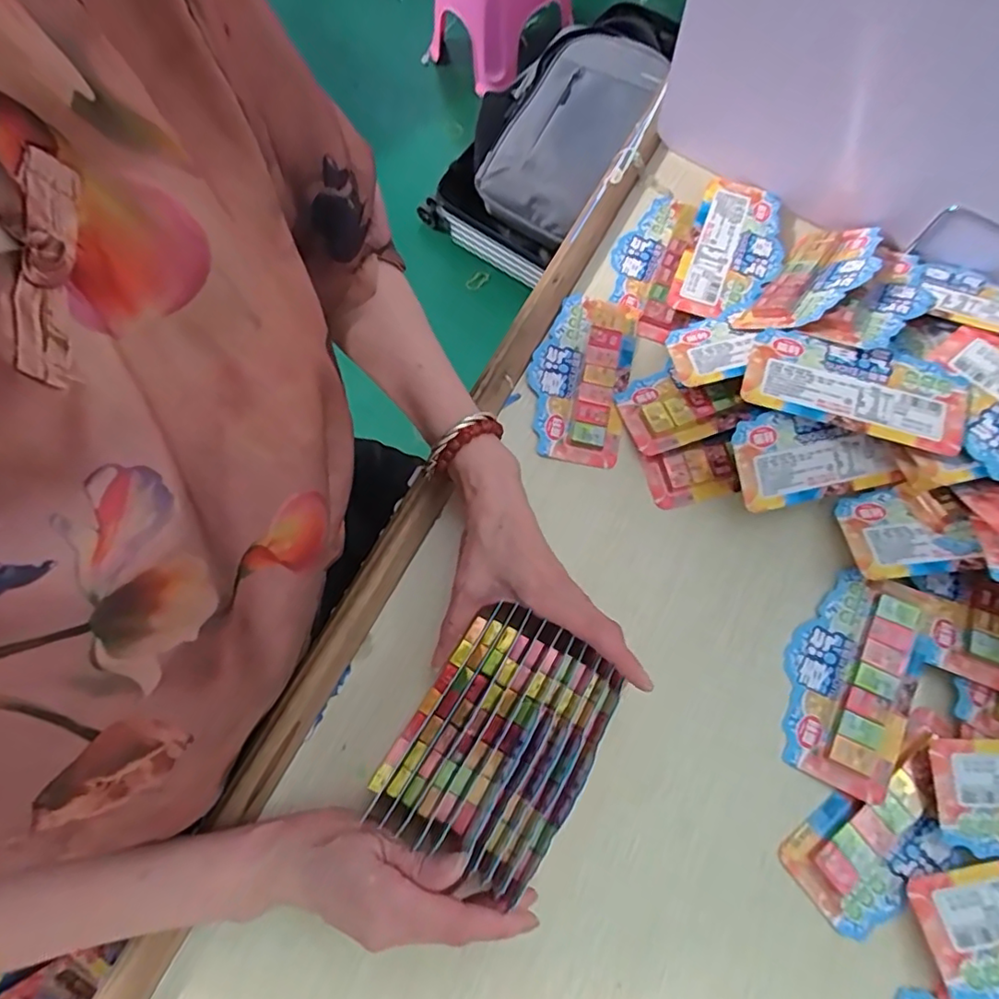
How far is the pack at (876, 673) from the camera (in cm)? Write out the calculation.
Opposite edges: (856, 571), (858, 800)
Physical span: about 15.3 cm
Span in the image = sqrt((858 - 856)^2 + (800 - 571)^2) = 229 px
Focal length: about 580 px
Depth = focal length * physical span / span in the image = 580 * 15.3 / 229 = 38.8 cm
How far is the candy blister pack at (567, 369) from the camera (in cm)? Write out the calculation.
Opposite edges: (590, 300), (563, 461)
Physical span: about 13.1 cm
Span in the image = sqrt((590 - 563)^2 + (461 - 300)^2) = 163 px
Depth = focal length * physical span / span in the image = 580 * 13.1 / 163 = 46.6 cm
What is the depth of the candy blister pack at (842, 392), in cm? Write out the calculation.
Opposite edges: (749, 357), (967, 415)
Physical span: about 16.0 cm
Span in the image = sqrt((967 - 749)^2 + (415 - 357)^2) = 226 px
Depth = focal length * physical span / span in the image = 580 * 16.0 / 226 = 41.1 cm
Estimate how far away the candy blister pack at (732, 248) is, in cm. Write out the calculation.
Opposite edges: (757, 187), (711, 318)
Physical span: about 11.7 cm
Span in the image = sqrt((757 - 711)^2 + (318 - 187)^2) = 139 px
Depth = focal length * physical span / span in the image = 580 * 11.7 / 139 = 48.8 cm
